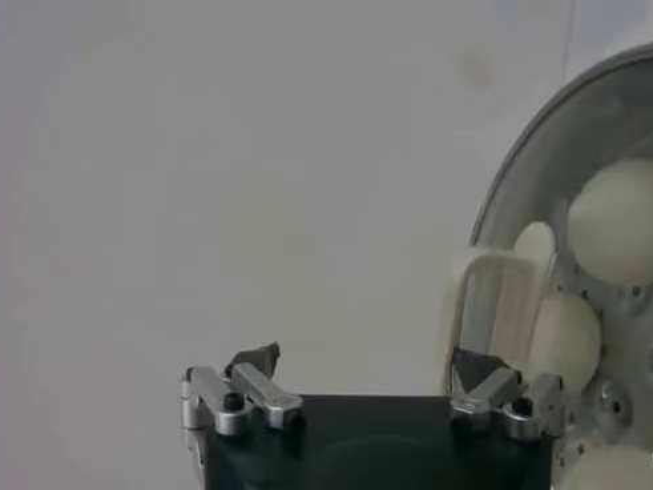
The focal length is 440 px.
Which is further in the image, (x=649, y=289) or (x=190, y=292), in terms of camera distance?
(x=190, y=292)

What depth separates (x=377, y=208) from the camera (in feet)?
2.01

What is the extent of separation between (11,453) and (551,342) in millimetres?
642

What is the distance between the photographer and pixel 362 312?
615mm

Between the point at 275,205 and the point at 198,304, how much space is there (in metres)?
0.17

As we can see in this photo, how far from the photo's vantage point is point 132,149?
0.58 metres

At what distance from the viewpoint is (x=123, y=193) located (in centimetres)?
57.7

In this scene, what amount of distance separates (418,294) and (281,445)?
50.6 cm

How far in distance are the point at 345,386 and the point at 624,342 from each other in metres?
0.40

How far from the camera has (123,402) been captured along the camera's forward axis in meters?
0.58

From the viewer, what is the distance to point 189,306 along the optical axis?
59.0cm

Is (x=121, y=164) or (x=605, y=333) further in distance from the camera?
(x=121, y=164)

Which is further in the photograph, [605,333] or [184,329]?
[184,329]

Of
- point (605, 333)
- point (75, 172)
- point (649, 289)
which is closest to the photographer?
point (649, 289)

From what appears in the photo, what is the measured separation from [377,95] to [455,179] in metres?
0.16

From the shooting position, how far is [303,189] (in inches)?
23.74

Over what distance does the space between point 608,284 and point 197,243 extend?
472 millimetres

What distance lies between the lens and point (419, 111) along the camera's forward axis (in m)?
0.62

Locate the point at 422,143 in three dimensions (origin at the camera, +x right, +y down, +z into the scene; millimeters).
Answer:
(137, -145, 617)

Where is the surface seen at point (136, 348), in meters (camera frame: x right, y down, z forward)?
(-0.247, 0.134, 0.581)

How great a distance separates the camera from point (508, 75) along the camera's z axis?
0.63 meters

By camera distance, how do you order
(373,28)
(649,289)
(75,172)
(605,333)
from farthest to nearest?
(373,28), (75,172), (605,333), (649,289)

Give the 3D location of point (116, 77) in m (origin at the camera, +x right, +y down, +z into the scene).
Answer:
(-0.268, -0.213, 0.571)
